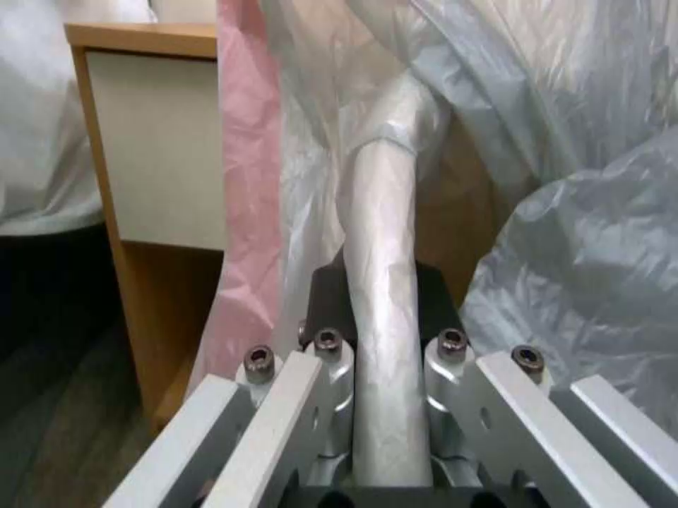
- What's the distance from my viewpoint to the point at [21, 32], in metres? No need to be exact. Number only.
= 0.34
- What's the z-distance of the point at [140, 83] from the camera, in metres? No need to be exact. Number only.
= 0.32
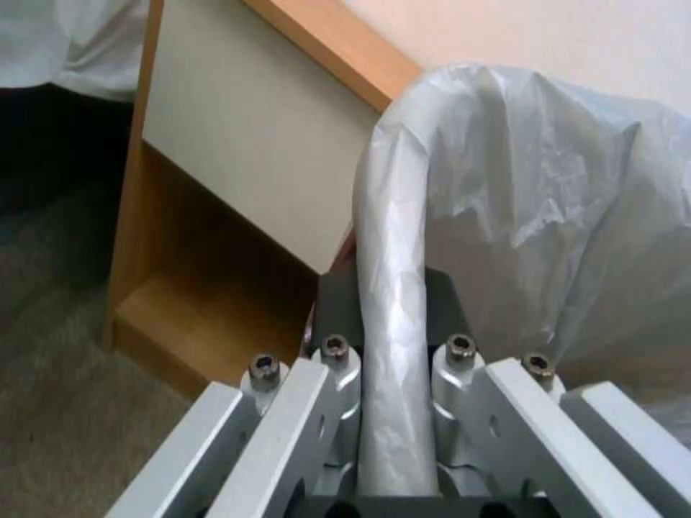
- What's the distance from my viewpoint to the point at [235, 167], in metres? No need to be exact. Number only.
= 0.36
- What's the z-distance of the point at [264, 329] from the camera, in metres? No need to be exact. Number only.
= 0.60
